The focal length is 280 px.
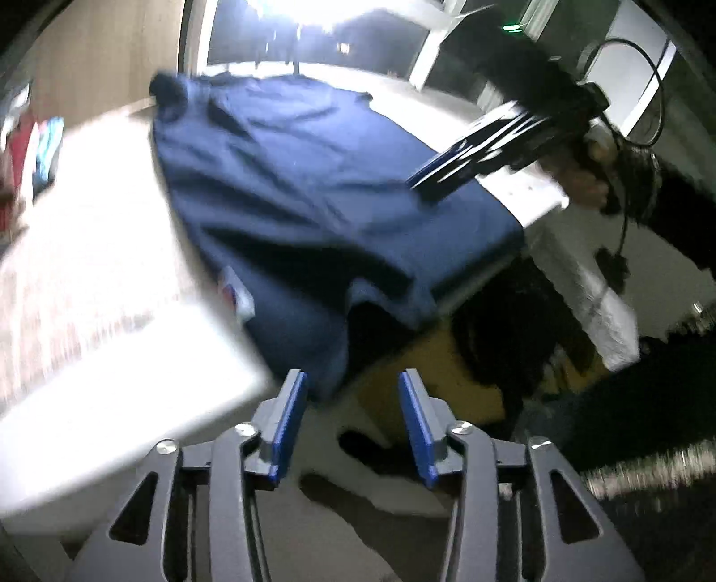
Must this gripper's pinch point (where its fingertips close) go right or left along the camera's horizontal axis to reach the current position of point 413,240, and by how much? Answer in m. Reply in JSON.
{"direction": "right", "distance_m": 0.055}

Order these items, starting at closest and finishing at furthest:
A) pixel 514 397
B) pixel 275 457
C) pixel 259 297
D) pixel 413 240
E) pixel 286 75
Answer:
pixel 275 457 < pixel 259 297 < pixel 413 240 < pixel 286 75 < pixel 514 397

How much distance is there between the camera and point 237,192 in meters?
0.196

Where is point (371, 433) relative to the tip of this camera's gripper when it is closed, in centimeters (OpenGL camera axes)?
(5.2, -39.1, -69.1)

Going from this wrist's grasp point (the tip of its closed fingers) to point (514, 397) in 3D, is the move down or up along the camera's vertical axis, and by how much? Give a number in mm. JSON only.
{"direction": "down", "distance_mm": 265}

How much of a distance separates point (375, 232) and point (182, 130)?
0.986 feet

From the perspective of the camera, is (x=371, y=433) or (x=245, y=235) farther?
(x=371, y=433)

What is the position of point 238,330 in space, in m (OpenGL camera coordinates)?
(-0.084, -0.021, -0.185)

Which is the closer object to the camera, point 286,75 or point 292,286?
point 292,286

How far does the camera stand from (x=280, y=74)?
50.4 cm

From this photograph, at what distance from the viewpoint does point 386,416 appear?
0.790 metres

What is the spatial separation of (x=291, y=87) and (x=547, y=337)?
106.6 cm

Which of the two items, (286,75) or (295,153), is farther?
(286,75)

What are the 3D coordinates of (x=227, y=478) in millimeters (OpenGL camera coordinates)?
(-31, -43, -52)

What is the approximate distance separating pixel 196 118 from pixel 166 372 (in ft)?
1.173

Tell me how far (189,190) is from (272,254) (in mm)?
111

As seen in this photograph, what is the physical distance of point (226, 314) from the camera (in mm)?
189

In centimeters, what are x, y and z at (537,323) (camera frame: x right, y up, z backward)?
(63.2, -7.8, -80.8)

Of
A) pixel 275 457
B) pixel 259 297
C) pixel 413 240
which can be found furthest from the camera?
pixel 413 240

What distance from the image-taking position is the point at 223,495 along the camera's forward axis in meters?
0.047

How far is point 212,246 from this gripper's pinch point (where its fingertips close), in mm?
137

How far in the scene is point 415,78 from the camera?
0.861 meters

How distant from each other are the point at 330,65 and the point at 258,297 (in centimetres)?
105.5

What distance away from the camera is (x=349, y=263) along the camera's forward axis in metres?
0.199

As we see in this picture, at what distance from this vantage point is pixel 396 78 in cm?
86.9

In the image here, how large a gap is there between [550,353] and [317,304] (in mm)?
943

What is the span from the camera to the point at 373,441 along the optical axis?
0.806 metres
